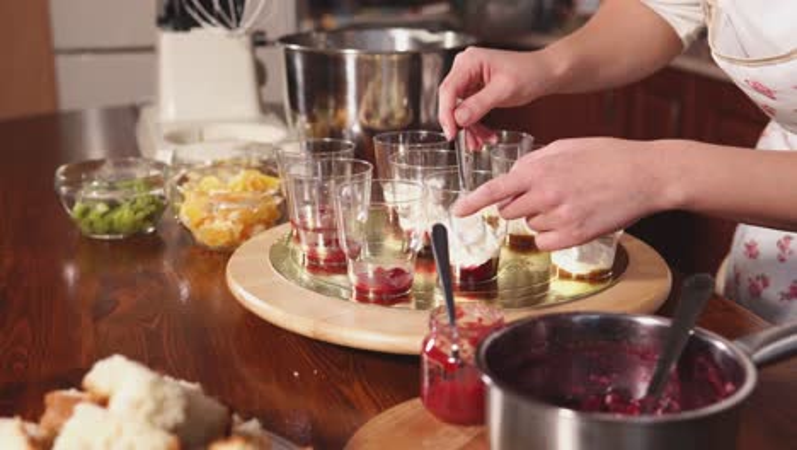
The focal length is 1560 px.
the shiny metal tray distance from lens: 129.0cm
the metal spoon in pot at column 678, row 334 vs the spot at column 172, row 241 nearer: The metal spoon in pot at column 678, row 334
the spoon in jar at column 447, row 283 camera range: 111.6cm
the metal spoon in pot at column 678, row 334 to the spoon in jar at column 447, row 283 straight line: 19.5cm
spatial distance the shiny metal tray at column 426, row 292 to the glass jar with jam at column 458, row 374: 19.8cm
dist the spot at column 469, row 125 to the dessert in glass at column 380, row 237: 19.7cm
